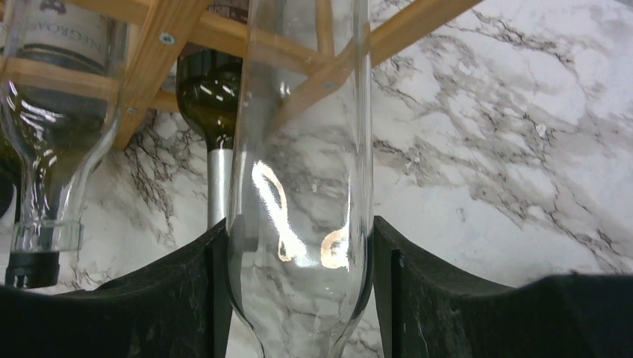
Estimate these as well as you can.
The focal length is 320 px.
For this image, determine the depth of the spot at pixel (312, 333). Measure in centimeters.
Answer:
Looks like 11.4 cm.
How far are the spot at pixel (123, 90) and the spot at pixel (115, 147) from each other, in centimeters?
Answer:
About 15.0 cm.
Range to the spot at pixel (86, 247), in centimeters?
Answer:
About 32.3 cm from the camera.
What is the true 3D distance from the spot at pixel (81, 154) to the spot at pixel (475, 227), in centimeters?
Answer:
I'd say 28.8 cm.
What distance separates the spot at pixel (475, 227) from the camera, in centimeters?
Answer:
27.4 cm, roughly.
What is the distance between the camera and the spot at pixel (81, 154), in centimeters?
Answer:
18.3 cm or so.
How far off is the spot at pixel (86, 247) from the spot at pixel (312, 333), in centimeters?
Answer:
Best guess: 31.1 cm.
